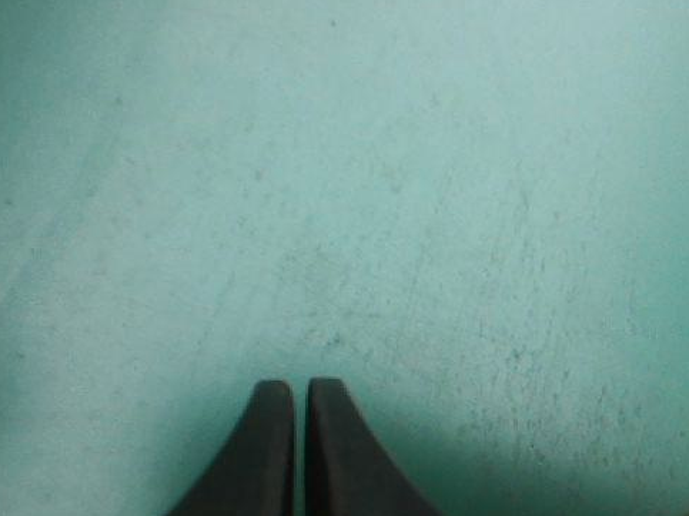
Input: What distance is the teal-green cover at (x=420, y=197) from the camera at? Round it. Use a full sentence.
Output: The camera is separated from the teal-green cover at (x=420, y=197) by 0.36 m.
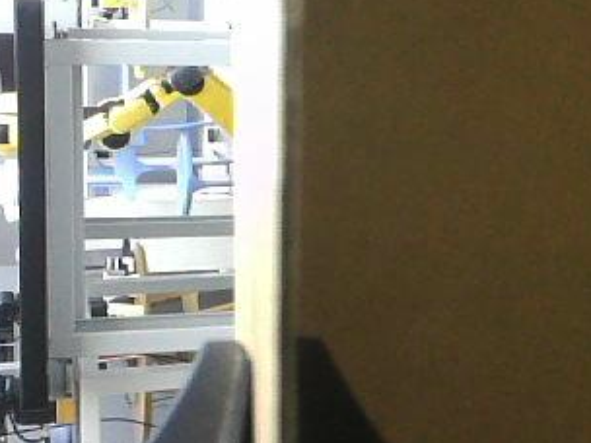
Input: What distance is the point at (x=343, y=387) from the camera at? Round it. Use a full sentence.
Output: The camera is separated from the point at (x=343, y=387) by 0.10 m.
